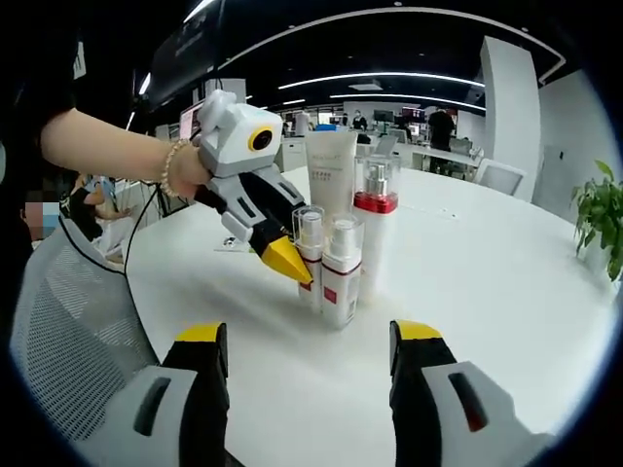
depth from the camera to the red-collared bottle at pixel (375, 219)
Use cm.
Roughly 17.7 centimeters from the viewpoint.
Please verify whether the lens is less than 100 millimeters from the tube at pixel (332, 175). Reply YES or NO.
NO
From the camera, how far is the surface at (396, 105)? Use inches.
I'd say 184.7 inches.
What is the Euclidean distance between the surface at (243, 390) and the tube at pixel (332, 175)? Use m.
Around 0.227 meters.
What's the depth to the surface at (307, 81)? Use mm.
The surface at (307, 81) sits about 4391 millimeters away.
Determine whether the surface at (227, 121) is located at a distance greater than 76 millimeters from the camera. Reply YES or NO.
YES
